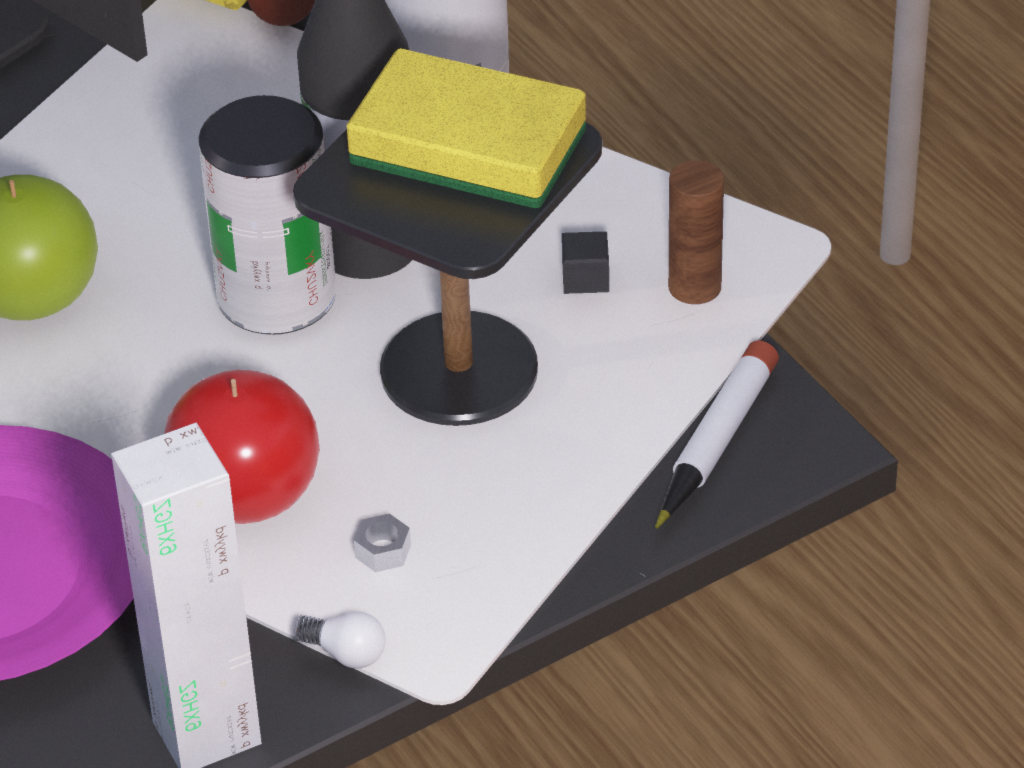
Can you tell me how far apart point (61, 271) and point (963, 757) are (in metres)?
1.090

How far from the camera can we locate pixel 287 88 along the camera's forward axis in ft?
6.591

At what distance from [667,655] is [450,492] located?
1.009 m

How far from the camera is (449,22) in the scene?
1.896 m

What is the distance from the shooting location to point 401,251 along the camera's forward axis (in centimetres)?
168.8

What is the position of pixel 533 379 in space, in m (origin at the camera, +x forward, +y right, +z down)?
(1.818, 0.012, -0.002)

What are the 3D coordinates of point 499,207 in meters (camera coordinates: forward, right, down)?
(1.703, -0.006, -0.089)

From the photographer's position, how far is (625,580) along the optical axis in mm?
1724

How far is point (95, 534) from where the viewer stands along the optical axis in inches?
68.56

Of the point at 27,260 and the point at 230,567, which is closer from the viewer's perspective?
the point at 230,567

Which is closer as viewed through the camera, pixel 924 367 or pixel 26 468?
pixel 26 468

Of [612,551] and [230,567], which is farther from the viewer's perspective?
[612,551]

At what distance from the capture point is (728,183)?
3.165 metres

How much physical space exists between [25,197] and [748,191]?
1.413 meters

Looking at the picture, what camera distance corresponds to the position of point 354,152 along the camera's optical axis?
1722 mm

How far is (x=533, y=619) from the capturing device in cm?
170.7

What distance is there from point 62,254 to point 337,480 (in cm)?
20.0
